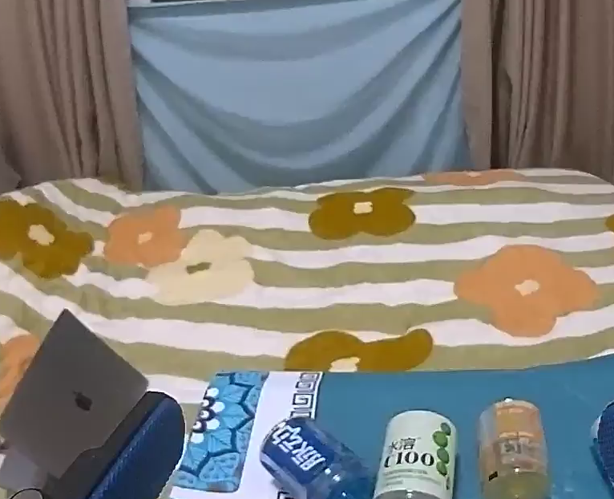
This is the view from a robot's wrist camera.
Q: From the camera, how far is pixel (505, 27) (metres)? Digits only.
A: 1.326
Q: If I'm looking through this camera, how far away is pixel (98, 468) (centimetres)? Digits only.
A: 8.3
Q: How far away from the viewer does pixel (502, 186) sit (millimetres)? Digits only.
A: 1252
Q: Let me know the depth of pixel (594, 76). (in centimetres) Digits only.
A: 133.4
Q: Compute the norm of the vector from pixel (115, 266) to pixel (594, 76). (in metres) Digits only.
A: 1.533
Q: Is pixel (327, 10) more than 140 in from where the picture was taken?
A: No
